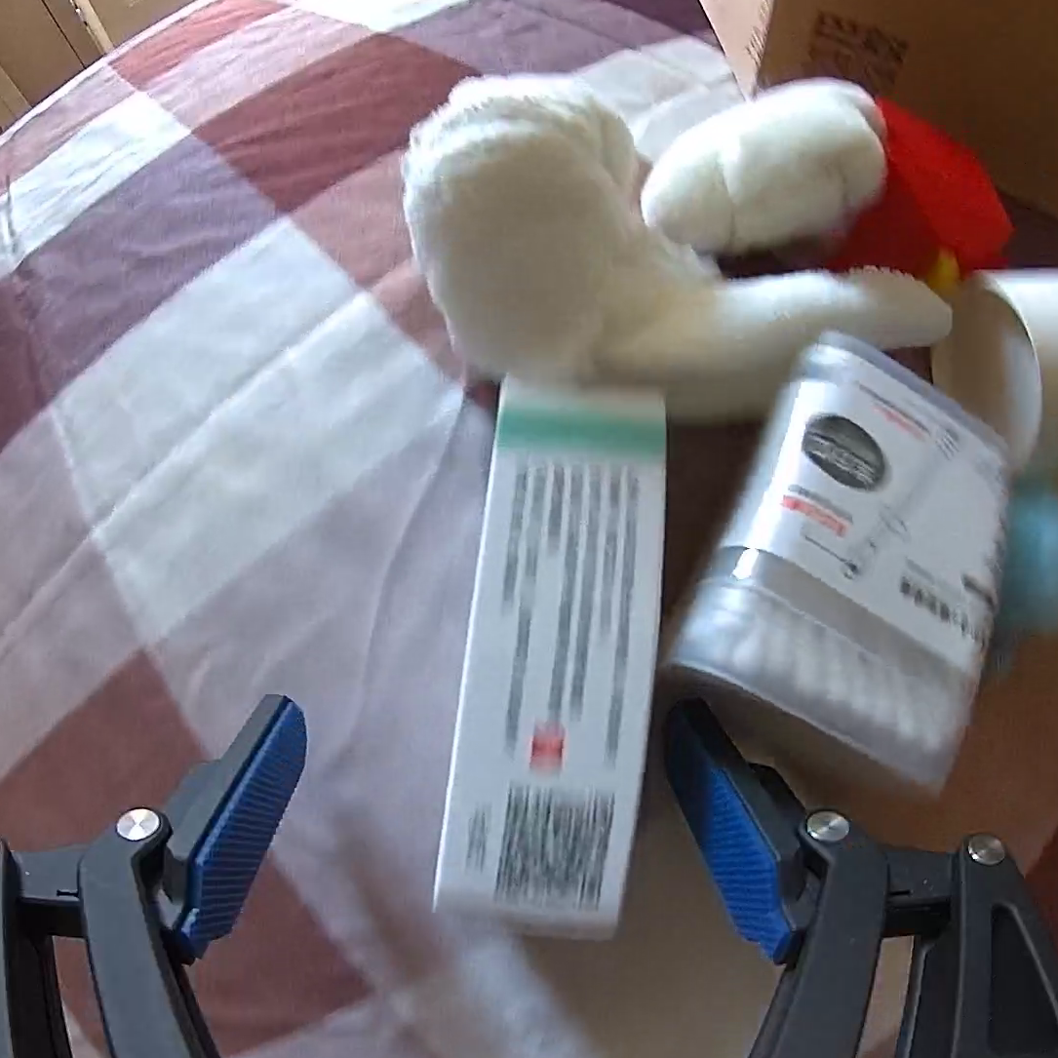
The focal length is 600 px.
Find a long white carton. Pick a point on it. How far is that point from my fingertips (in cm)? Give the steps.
Where the fingertips would meet: pixel (480, 695), depth ≈ 13.1 cm
Long white carton: pixel (563, 648), depth ≈ 9.3 cm
Forward = object depth − fingertip depth = 9.3 − 13.1 = -3.8 cm
Right of the fingertips ≈ 1.3 cm
Down from the fingertips ≈ -1.8 cm
Straight-line distance = √(forward² + right² + down²) = √((-3.8)² + 1.3² + (-1.8)²) = 4.4 cm
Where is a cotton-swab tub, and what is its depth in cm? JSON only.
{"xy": [865, 551], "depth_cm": 8.8}
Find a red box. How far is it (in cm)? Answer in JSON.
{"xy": [933, 200], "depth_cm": 10.1}
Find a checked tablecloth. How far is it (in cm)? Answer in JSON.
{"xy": [124, 473], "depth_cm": 15.4}
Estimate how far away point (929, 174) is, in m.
0.100
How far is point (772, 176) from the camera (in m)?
0.110
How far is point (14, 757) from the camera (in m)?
0.133
